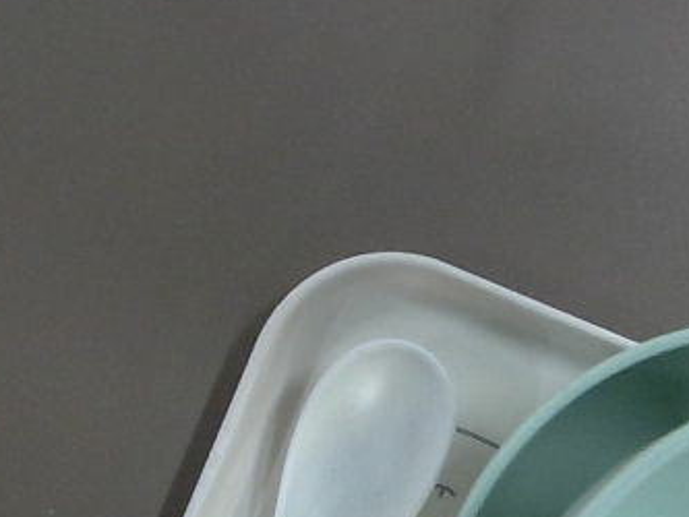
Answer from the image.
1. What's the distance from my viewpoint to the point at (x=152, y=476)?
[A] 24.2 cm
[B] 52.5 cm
[A] 24.2 cm
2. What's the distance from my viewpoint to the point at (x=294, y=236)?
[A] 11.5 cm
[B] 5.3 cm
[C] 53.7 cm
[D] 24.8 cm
[D] 24.8 cm
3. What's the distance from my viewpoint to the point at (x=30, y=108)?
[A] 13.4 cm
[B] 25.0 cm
[B] 25.0 cm
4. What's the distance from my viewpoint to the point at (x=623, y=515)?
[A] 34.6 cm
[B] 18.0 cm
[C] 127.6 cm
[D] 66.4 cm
[B] 18.0 cm
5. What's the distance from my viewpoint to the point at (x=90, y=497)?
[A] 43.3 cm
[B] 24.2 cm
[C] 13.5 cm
[B] 24.2 cm
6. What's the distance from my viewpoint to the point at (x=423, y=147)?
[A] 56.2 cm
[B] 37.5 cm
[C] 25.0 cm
[C] 25.0 cm
